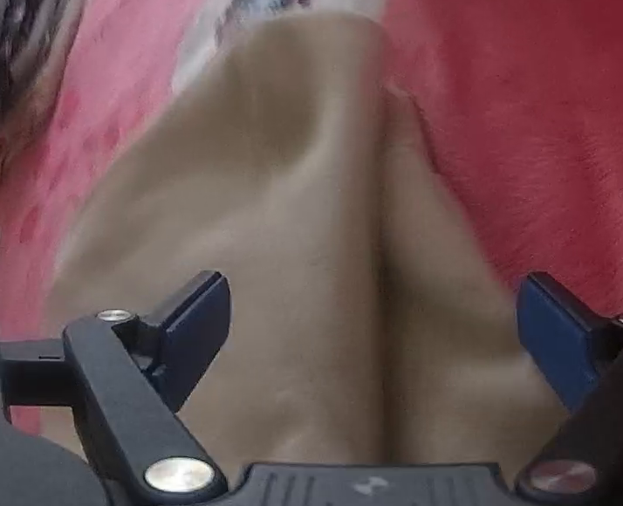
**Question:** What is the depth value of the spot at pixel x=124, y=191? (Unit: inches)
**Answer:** 11.5 in.

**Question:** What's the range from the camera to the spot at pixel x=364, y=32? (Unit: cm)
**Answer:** 21.8 cm.

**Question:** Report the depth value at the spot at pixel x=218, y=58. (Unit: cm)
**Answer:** 25.5 cm.

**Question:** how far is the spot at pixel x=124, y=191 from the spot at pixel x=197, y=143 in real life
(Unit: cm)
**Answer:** 5.1 cm.

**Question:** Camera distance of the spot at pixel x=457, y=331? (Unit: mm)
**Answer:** 163 mm.

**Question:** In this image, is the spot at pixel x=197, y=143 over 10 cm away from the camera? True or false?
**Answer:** True.

